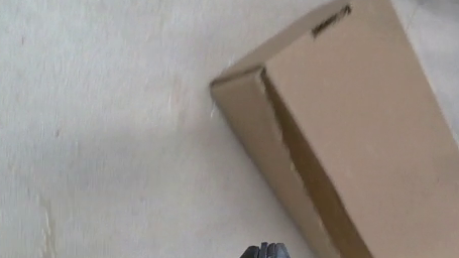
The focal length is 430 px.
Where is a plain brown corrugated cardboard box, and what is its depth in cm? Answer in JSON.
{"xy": [326, 101], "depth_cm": 19.7}
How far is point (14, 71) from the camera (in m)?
0.17
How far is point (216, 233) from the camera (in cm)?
22.3
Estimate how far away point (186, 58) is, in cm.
21.3
